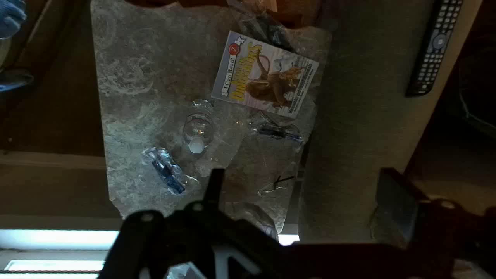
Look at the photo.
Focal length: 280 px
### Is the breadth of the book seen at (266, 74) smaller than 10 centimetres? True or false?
False

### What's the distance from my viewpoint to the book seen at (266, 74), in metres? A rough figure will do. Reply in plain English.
In this image, the depth of the book seen at (266, 74) is roughly 0.67 metres.

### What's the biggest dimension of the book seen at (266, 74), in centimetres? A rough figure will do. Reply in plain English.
Lengthwise, the book seen at (266, 74) comes in at around 22 centimetres.

